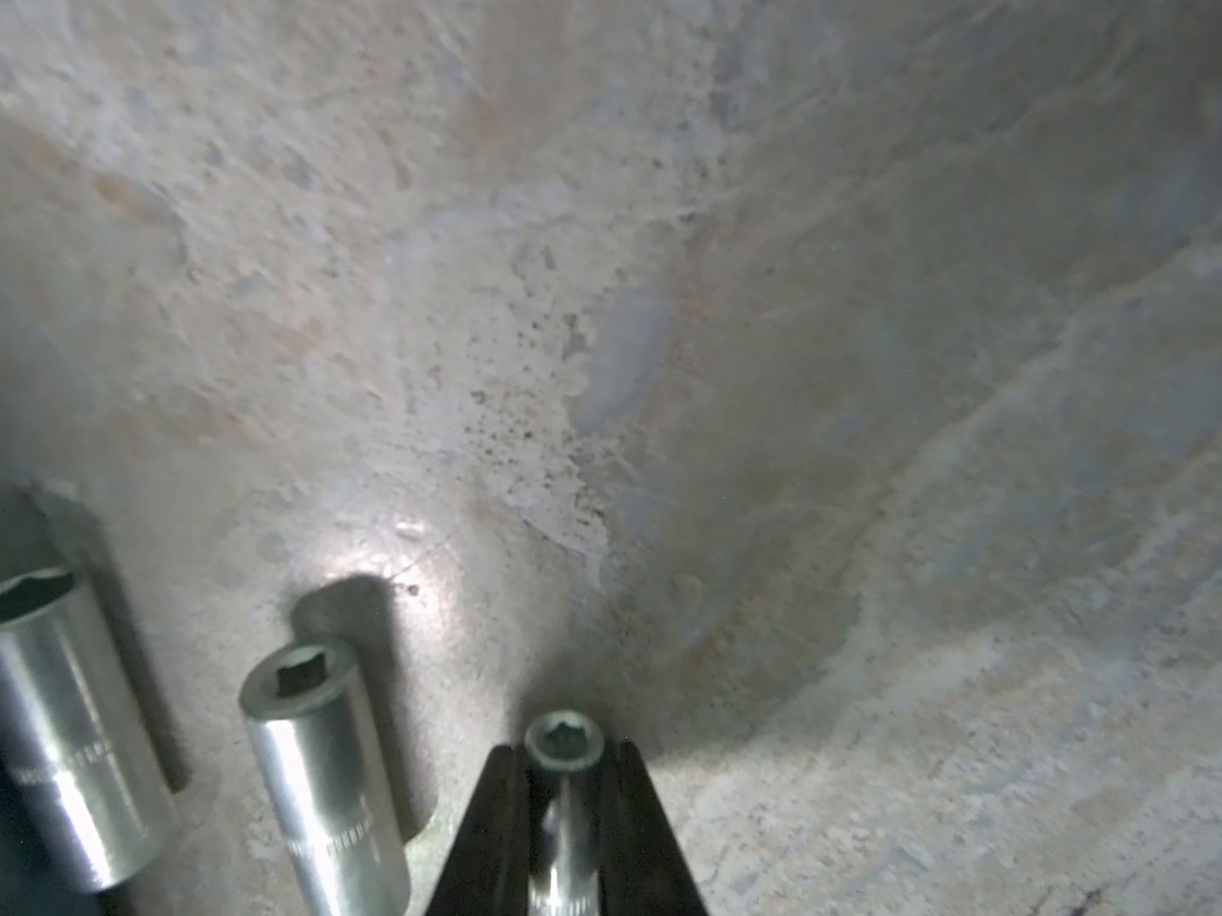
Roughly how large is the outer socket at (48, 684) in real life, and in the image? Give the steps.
Physical size ~ 4.7 cm
Edges: (3, 581), (133, 873)
Size in pixels = sqrt((133 - 3)**2 + (873 - 581)**2) = 320 px
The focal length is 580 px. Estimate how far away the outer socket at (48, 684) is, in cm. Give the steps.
Distance from the camera = focal length * physical size / size in pixels = 580 * 4.7 / 320 = 8.5 cm
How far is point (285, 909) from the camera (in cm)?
11.4
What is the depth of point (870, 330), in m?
0.073
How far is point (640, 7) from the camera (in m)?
0.063
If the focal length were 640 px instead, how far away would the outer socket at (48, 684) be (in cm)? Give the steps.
Distance from the camera = focal length * physical size / size in pixels = 640 * 4.7 / 320 = 9.4 cm
